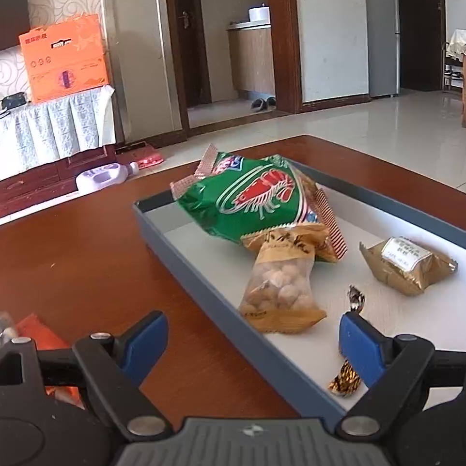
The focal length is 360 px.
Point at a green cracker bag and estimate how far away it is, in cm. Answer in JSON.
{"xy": [237, 197], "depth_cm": 25.8}
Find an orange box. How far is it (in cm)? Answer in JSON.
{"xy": [65, 53], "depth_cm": 140.1}
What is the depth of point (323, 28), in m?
2.57
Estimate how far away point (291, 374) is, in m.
0.16
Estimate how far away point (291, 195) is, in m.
0.26
